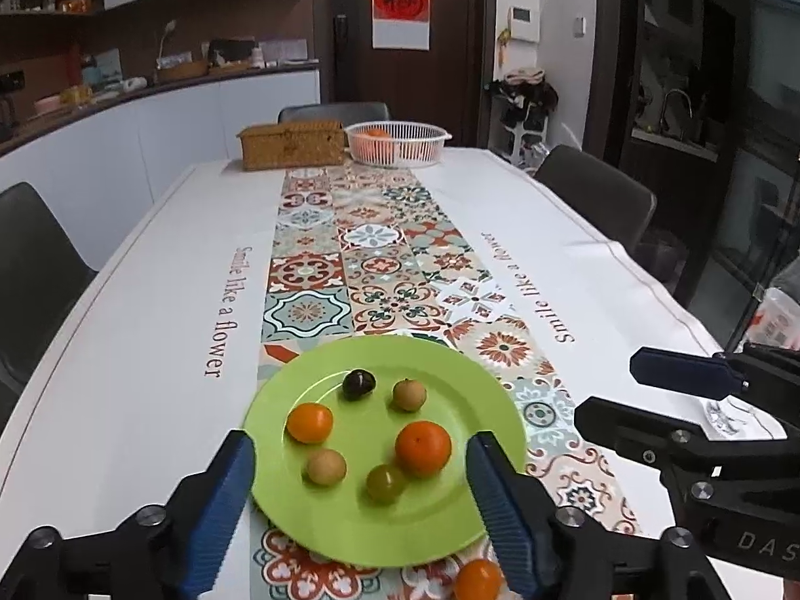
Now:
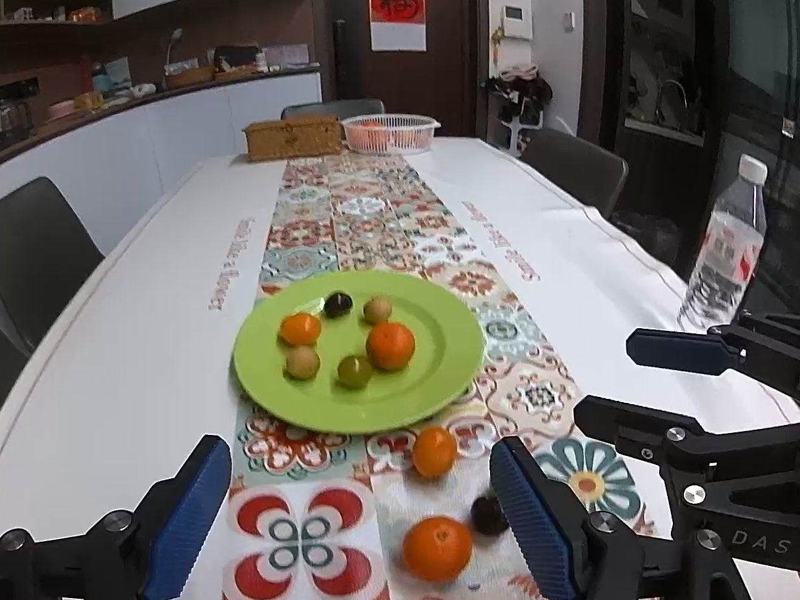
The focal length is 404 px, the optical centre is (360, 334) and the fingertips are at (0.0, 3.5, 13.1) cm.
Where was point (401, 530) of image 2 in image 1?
out of view
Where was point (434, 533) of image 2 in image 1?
out of view
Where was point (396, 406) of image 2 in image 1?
[433, 529]
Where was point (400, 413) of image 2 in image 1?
[439, 542]
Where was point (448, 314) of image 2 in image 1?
[482, 395]
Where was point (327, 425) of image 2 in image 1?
[357, 558]
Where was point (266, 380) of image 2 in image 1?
[281, 488]
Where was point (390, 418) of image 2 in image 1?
[428, 549]
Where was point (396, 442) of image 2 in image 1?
[433, 567]
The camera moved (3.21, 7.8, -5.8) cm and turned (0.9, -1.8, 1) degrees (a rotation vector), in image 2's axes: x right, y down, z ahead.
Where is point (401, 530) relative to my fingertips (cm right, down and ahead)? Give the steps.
Match in image 1: out of view, so can't triangulate
Depth ~ 23.1 cm
Right of the camera ~ 2.6 cm
Down from the camera ~ 12.3 cm
From the fingertips = (right, down, depth) - fingertips = (2.6, 12.3, 23.1) - (0.0, 3.5, 13.1) = (2.6, 8.8, 10.0) cm
Would closing now pinch that exact spot? no
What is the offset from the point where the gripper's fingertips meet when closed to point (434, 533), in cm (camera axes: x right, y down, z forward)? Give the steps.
Match in image 1: out of view, so can't triangulate
Depth ~ 19.7 cm
Right of the camera ~ 4.0 cm
Down from the camera ~ 10.8 cm
From the fingertips = (right, down, depth) - fingertips = (4.0, 10.8, 19.7) - (0.0, 3.5, 13.1) = (4.0, 7.3, 6.6) cm
Would closing now pinch that exact spot? no
